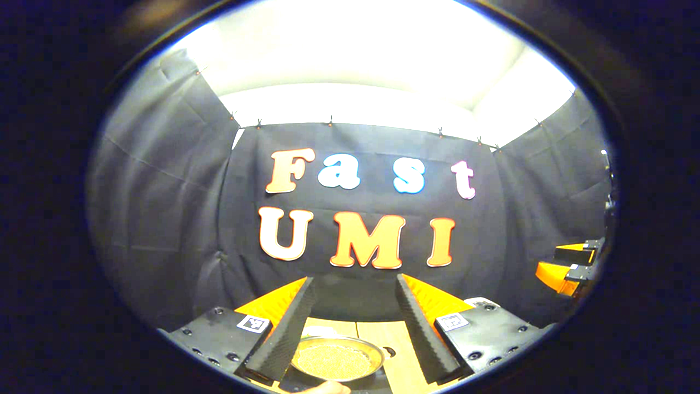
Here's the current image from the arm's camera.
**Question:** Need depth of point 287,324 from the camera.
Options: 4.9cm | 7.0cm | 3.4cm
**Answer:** 7.0cm

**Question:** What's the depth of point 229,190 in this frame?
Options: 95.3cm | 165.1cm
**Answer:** 95.3cm

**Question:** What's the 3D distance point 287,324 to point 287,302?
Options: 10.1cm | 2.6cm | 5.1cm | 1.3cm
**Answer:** 2.6cm

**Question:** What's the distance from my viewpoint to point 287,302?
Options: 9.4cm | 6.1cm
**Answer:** 9.4cm

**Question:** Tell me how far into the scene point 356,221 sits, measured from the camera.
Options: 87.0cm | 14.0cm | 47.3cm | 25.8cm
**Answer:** 87.0cm

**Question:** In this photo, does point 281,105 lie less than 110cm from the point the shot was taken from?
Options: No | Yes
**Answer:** No

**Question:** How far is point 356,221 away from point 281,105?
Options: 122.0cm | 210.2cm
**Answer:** 210.2cm

